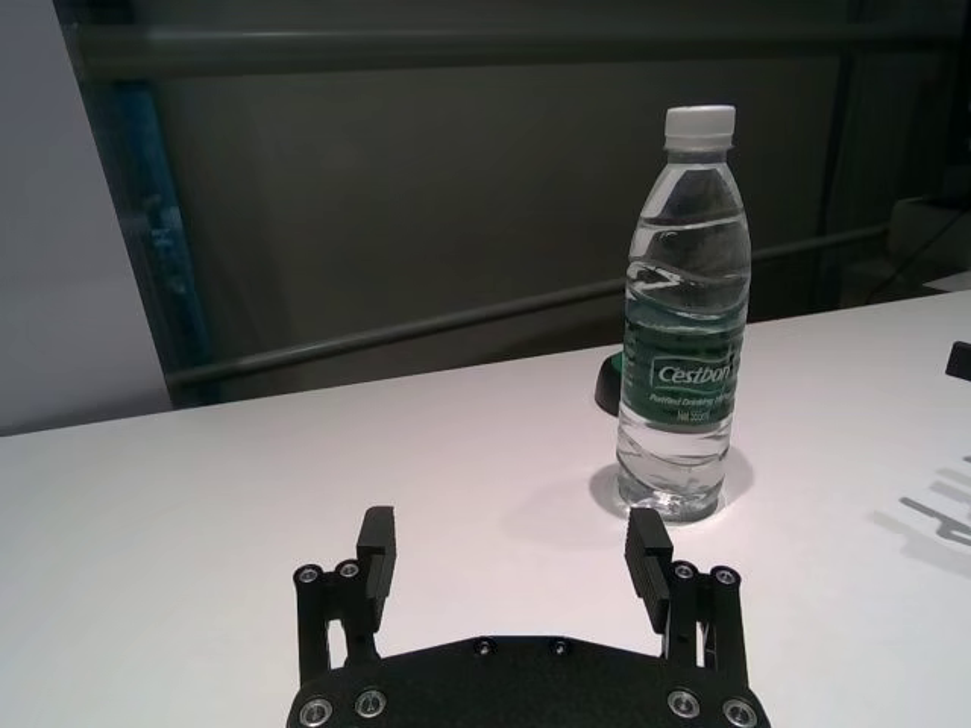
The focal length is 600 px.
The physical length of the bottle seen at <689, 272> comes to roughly 8.8 inches.
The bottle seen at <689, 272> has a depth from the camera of 11.6 inches.
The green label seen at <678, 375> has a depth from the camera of 12.4 inches.
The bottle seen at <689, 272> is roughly 2.4 inches across.
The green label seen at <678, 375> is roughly 2.3 inches across.
